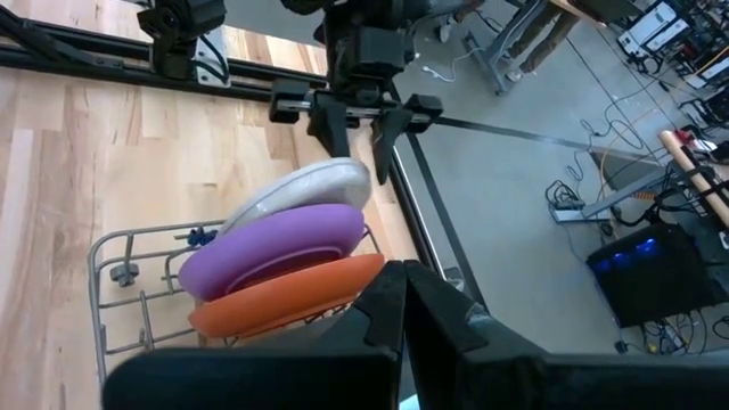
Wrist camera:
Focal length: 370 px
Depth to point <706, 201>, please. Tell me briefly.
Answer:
Its depth is about 1.68 metres.
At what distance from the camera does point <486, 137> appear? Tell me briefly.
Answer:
Depth: 2.43 metres.
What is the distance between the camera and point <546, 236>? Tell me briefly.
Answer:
2.18 metres or so.
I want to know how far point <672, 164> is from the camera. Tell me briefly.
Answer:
Somewhere near 1.88 metres.
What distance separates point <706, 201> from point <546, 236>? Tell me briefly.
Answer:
I get 0.74 metres.
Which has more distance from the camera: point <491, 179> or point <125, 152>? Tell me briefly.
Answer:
Point <491, 179> is further.
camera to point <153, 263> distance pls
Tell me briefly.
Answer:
0.44 metres or so.
